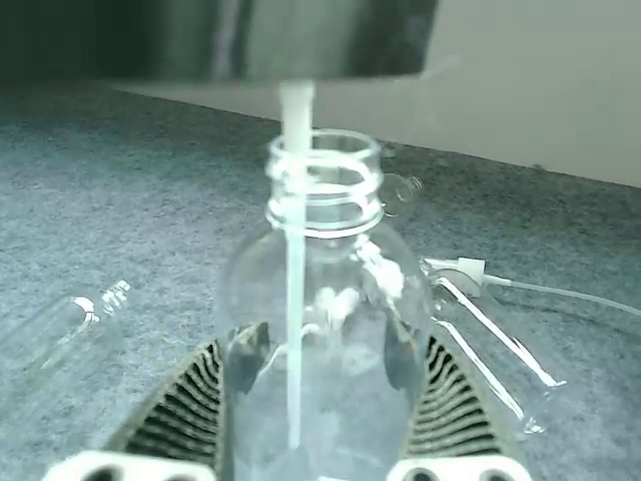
In camera coordinates, pixel column 434, row 62 has a depth of 42.1 cm.
In camera coordinates, pixel column 13, row 173 has a depth of 42.8 cm.
distance from pixel column 569, row 281 to pixel column 13, row 173 is roughly 48.7 cm
The image puts pixel column 44, row 279 at a depth of 30.8 cm.
Between pixel column 569, row 281 and pixel column 8, row 343, the greater distance from the camera belongs to pixel column 569, row 281.
